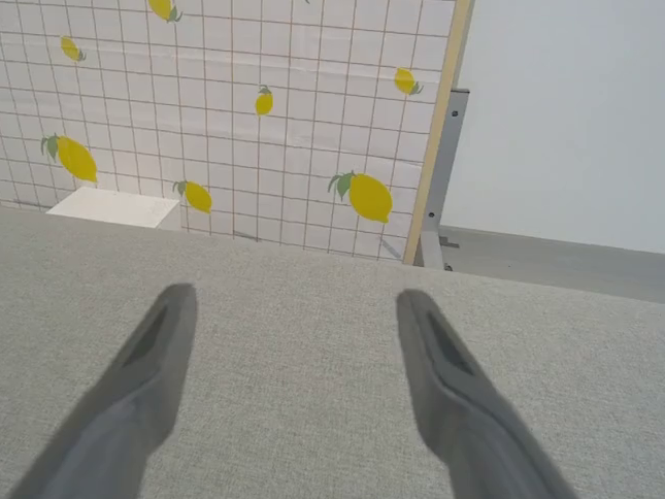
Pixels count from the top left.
the surface at (236, 2) vs the surface at (239, 416) closest:
The surface at (239, 416).
the surface at (553, 19) depth:
91.3cm.
distance from camera to the surface at (418, 352):
9.4cm.
shallower of the surface at (112, 395) and the surface at (62, 145):
The surface at (112, 395).
distance the surface at (418, 352) to the surface at (221, 376):
23.6cm.
the surface at (221, 376) z-depth:
30.7cm.
the surface at (553, 19) distance from the surface at (112, 395):
102.0cm.
